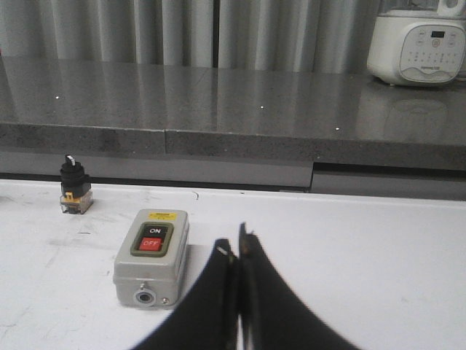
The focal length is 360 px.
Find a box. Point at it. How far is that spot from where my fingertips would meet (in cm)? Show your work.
Where the fingertips would meet: pixel (240, 265), depth ~ 11.7 cm
Box: pixel (151, 257), depth ~ 32.5 cm
Ahead = object depth - fingertip depth = 32.5 - 11.7 = 20.8 cm
Right of the fingertips ~ -7.4 cm
Down from the fingertips ~ 5.0 cm
Straight-line distance = sqrt(ahead**2 + right**2 + down**2) = sqrt(20.8**2 + (-7.4)**2 + 5.0**2) = 22.6 cm
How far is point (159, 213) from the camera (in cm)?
39.3
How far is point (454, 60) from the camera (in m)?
0.832
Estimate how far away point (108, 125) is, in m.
0.524
